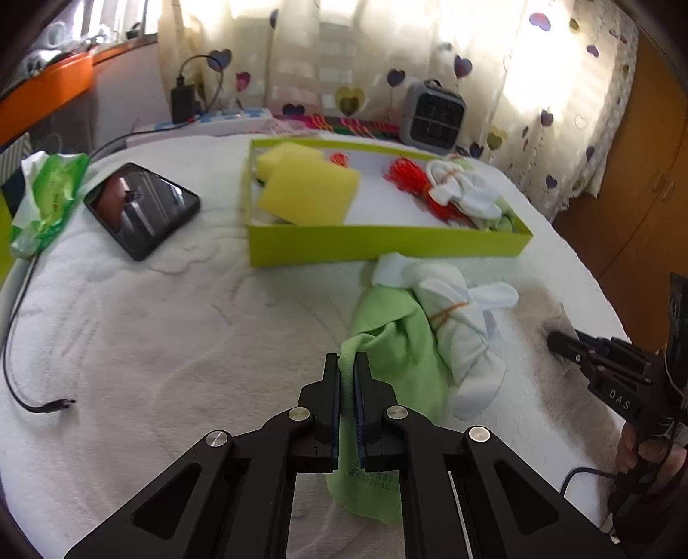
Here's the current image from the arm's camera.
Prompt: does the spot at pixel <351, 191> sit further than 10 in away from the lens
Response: no

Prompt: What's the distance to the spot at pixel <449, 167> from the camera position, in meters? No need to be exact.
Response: approx. 0.24 m

